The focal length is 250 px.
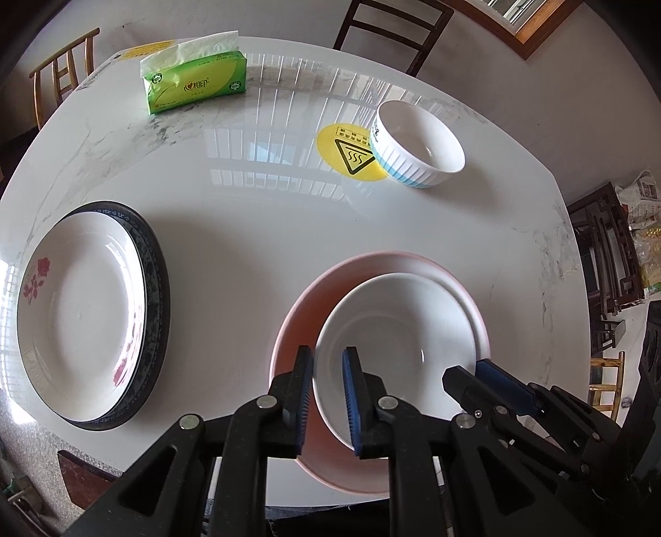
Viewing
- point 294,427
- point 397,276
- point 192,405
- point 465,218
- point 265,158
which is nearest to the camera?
point 294,427

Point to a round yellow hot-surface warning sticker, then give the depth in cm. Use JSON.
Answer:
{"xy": [345, 150], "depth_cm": 26.6}

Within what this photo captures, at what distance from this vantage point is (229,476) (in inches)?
1.76

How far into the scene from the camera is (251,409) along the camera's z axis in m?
0.07

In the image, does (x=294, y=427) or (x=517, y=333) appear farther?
(x=517, y=333)

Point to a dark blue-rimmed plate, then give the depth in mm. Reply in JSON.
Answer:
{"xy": [159, 298], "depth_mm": 152}

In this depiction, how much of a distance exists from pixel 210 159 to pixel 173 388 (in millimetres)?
221

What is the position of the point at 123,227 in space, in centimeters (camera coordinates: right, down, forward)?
(-15.3, -4.4, 14.3)

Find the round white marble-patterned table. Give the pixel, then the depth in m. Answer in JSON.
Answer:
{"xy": [256, 231], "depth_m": 0.215}

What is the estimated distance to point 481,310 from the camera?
0.854 feet

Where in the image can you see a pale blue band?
(401, 177)

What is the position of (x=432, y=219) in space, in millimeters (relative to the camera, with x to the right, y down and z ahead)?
(125, -78, 273)

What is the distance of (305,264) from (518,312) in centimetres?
30.3

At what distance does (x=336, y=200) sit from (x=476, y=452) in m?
0.24

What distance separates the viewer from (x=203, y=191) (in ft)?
0.69

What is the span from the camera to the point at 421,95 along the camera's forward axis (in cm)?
36.5

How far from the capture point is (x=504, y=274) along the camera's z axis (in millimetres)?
290

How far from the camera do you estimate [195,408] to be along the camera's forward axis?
0.17m

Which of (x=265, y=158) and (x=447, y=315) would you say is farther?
(x=265, y=158)

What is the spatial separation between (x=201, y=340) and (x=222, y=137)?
8.48 inches

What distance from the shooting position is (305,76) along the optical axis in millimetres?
295
